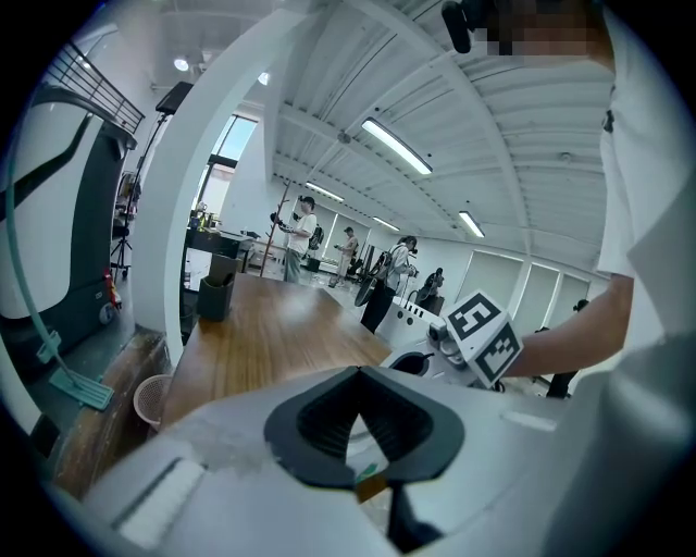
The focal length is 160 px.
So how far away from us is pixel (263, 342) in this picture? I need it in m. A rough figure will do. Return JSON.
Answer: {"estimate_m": 0.4}
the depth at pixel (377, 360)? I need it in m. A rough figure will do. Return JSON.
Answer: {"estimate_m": 0.5}
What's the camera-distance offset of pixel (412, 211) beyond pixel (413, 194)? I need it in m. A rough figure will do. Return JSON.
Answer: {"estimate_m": 1.3}
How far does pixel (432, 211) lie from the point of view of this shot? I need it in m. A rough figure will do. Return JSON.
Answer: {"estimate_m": 3.4}
